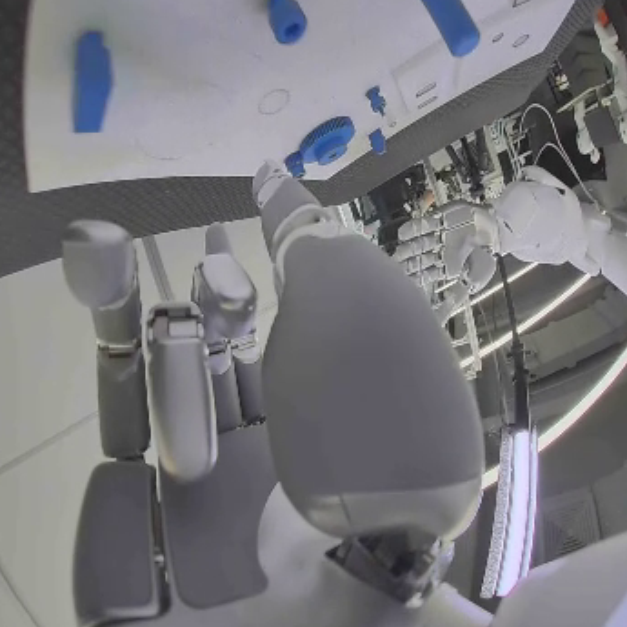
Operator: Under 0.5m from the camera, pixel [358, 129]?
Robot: yep
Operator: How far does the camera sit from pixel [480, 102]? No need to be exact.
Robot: 33cm
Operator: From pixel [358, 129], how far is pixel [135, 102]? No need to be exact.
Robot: 25cm
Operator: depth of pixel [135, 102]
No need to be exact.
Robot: 8cm
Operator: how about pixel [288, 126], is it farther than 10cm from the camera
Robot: yep
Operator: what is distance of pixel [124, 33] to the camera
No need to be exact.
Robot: 5cm
